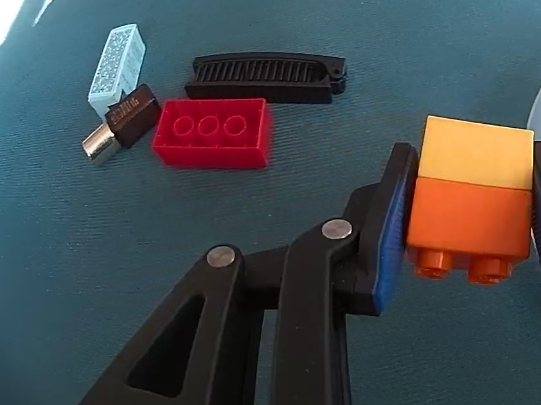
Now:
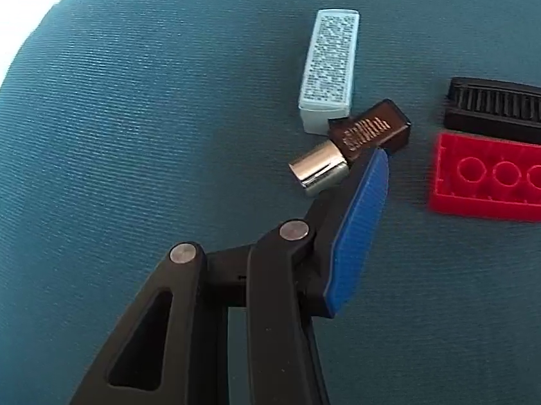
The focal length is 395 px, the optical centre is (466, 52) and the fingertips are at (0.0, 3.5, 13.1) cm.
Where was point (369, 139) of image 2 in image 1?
[125, 114]
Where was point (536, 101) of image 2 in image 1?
[257, 64]
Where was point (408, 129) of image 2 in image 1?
[155, 103]
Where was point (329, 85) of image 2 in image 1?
[106, 80]
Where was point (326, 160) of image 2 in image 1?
[102, 136]
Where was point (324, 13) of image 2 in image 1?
[114, 31]
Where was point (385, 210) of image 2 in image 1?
[142, 168]
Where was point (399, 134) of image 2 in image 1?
[148, 107]
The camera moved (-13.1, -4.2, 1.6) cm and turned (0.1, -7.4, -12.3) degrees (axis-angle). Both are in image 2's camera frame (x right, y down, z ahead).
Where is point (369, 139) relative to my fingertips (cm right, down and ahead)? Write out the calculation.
In image 1: (125, 114)
Lens distortion: too large to triangulate
Depth by eye: about 16.6 cm
Right of the camera: about -4.2 cm
Down from the camera: about 3.8 cm
From the fingertips = (right, down, depth) - fingertips = (-4.2, 3.8, 16.6) - (0.0, 3.5, 13.1) = (-4.2, 0.3, 3.5) cm
Would closing now pinch that exact spot? no
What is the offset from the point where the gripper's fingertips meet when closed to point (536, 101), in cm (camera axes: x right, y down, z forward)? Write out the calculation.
In image 1: (257, 64)
Lens distortion: too large to triangulate
Depth by eye: about 20.7 cm
Right of the camera = (x - centre x) * depth / focal length = (536 - 466) * 20.7 / 395 = 3.7 cm
Down from the camera = (y - centre y) * depth / focal length = (101 - 52) * 20.7 / 395 = 2.6 cm
From the fingertips = (right, down, depth) - fingertips = (3.7, 2.6, 20.7) - (0.0, 3.5, 13.1) = (3.7, -0.9, 7.6) cm
Would closing now pinch that exact spot? no
